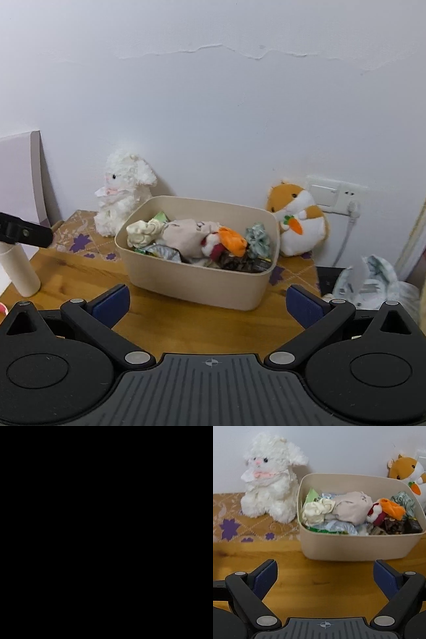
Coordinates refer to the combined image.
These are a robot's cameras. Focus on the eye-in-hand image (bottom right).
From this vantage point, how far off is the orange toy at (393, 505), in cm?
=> around 42.3 cm
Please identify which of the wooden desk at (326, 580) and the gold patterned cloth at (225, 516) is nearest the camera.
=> the wooden desk
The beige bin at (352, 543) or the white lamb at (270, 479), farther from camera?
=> the white lamb
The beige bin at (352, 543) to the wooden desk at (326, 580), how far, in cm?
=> around 10.5 cm
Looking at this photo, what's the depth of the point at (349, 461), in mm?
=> around 517 mm
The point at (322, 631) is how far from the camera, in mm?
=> around 60 mm
